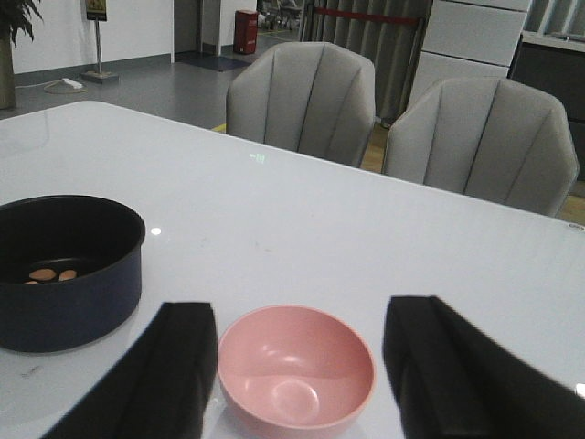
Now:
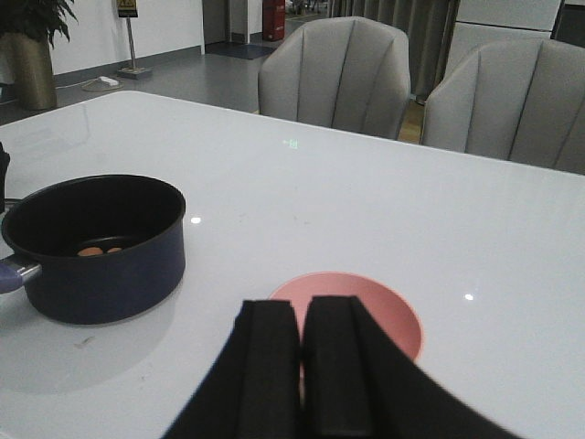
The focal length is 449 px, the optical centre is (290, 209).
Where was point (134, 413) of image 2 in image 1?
out of view
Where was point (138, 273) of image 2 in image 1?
[92, 301]
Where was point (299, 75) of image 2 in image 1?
[268, 95]
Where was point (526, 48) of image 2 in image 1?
[484, 86]
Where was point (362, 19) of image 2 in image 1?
[332, 45]
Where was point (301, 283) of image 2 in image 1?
[259, 316]
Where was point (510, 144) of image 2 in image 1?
[466, 175]
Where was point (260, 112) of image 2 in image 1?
[227, 130]
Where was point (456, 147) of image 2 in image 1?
[416, 177]
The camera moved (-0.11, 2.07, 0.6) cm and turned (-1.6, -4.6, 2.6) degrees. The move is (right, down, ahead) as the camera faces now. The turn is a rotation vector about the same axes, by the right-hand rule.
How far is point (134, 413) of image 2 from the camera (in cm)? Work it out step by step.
Same point in image 1: out of view, so can't triangulate
Depth by eye ≈ 36.0 cm
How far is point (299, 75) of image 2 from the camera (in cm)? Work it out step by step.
Same point in image 1: (268, 95)
Lens distortion: small
Corrected for the turn = (268, 95) rotated by (1.6, 4.6, -2.6) degrees = (299, 82)
Parallax in y = 82 − 75 = 7 px, too small to triangulate
Depth by eye ≈ 138.8 cm
